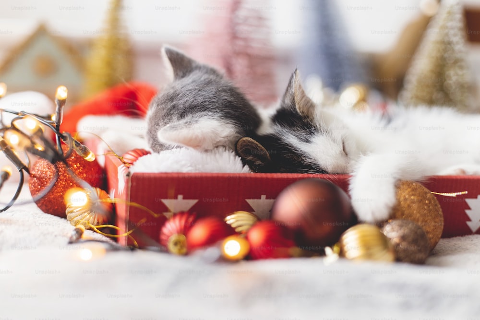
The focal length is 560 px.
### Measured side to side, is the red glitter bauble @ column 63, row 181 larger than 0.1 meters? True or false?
false

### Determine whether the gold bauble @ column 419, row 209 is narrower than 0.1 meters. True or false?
true

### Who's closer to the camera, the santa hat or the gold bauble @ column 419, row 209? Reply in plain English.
Looks like the gold bauble.

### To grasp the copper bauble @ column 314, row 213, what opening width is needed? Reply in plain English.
roughly 0.058 meters

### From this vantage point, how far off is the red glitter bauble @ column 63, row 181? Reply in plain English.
0.458 meters.

